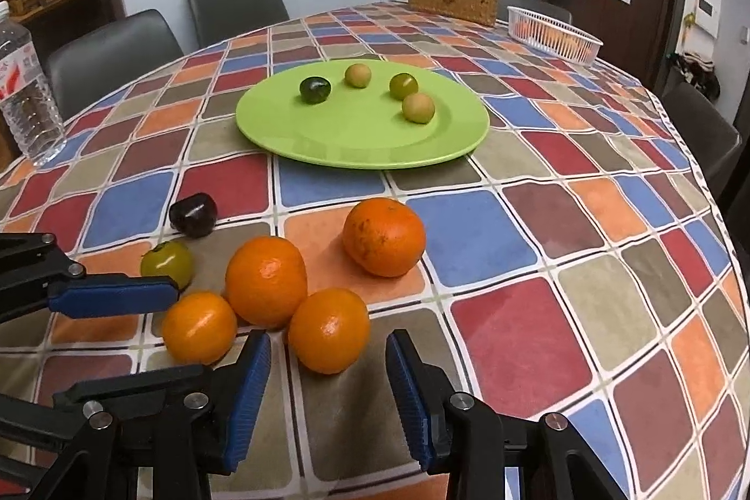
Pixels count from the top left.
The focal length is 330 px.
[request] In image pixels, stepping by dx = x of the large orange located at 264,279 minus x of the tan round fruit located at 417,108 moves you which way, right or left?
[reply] left
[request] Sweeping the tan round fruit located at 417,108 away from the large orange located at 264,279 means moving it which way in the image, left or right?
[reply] right
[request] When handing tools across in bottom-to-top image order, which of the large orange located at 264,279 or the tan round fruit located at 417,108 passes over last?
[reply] the tan round fruit
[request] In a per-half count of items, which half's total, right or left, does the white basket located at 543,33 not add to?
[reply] left
